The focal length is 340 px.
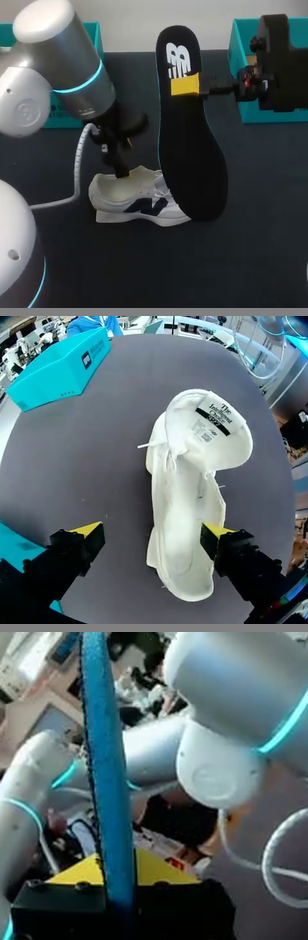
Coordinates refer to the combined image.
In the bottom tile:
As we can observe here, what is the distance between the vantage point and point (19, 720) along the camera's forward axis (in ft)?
23.51

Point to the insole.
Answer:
[104, 765]

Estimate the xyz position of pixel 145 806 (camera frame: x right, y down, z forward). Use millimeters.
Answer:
(-58, 155, 2504)

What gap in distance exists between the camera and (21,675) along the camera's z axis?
7.12 metres

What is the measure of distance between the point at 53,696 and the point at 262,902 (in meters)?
7.23

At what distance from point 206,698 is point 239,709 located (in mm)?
27

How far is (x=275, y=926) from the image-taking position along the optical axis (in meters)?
0.61

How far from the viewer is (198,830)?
245.3 cm

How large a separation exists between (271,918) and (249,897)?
0.350 feet

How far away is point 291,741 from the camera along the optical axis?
0.25 meters

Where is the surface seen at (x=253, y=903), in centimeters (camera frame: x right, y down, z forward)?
(22.5, 27.4, 71.3)

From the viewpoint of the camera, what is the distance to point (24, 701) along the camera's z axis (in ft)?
23.25

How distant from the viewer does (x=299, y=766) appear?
263mm

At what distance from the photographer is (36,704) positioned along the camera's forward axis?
7.11 m
